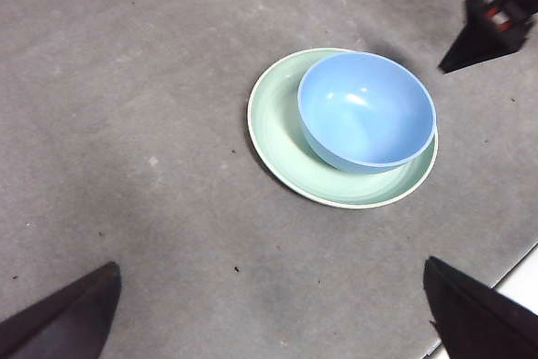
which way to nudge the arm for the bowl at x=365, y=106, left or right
Right.
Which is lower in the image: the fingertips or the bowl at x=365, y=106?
The fingertips.
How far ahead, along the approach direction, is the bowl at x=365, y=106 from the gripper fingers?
Approximately 35.0 cm.
